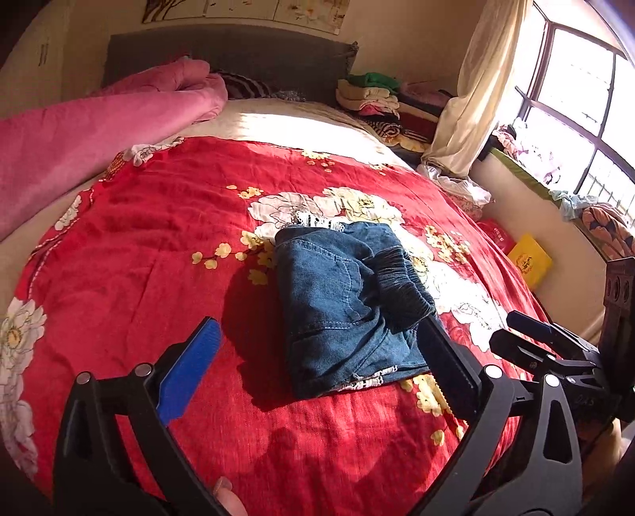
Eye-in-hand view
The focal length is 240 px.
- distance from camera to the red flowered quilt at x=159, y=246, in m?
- about 0.252 m
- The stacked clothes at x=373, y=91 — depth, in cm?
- about 142.8 cm
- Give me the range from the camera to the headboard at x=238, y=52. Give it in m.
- about 1.327 m
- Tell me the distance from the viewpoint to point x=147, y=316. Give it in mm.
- about 190 mm
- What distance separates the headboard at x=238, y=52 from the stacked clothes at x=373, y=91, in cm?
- about 108.1 cm
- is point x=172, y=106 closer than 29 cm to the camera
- nope
